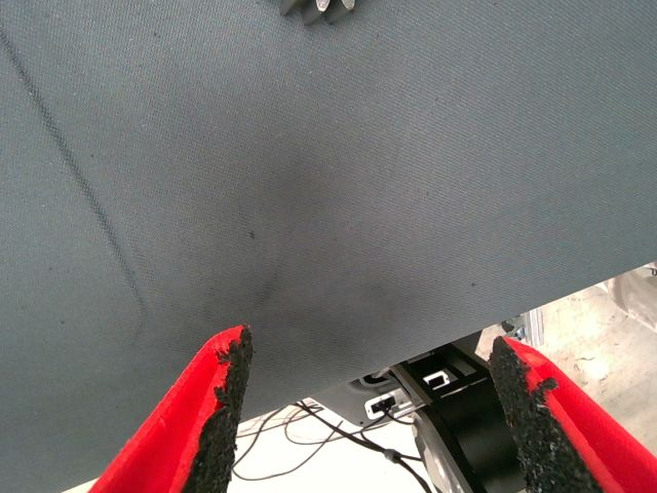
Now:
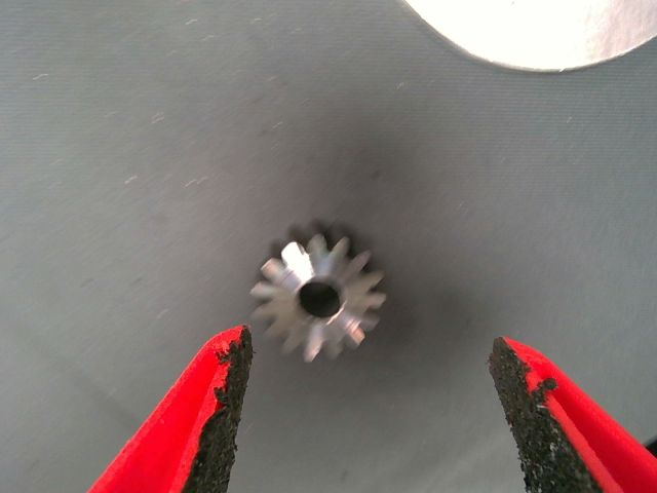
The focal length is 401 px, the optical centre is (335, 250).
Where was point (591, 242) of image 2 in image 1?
[562, 72]
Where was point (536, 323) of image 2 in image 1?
[491, 134]
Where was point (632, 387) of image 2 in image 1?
[541, 245]
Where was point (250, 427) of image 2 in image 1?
[171, 123]
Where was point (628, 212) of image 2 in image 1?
[598, 56]
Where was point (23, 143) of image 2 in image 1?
out of view
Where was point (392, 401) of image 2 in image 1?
[335, 159]
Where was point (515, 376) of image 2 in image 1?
on the gripper
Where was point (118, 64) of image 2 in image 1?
out of view
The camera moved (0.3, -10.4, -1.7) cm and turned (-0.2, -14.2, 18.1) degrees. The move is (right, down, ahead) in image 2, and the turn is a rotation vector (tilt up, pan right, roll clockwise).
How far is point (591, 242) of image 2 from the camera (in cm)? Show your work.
Match in image 1: (562, 72)
Lens distortion: small
Without the rotation = (562, 72) rotated by (0.2, 14.2, -18.1) degrees = (630, -51)
Parallax in y = -51 - 242 = -293 px
Pixels from centre = -51 - 250 = -301 px
Depth = (focal length × move down - pixels from centre × move ahead) / parallax = (401 × (-10.4) - (-301) × (-1.7)) / (-293) = (-4170.4 - 511.7) / (-293) = -4682.1 / (-293) = 16.0 cm
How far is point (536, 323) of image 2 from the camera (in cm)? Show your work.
Match in image 1: (491, 134)
Lens distortion: small
Without the rotation = (491, 134) rotated by (0.2, 14.2, -18.1) degrees = (566, 52)
Parallax in y = 52 - 323 = -271 px
Pixels from centre = 52 - 250 = -198 px
Depth = (focal length × move down - pixels from centre × move ahead) / parallax = (401 × (-10.4) - (-198) × (-1.7)) / (-271) = (-4170.4 - 336.6) / (-271) = -4507 / (-271) = 16.6 cm
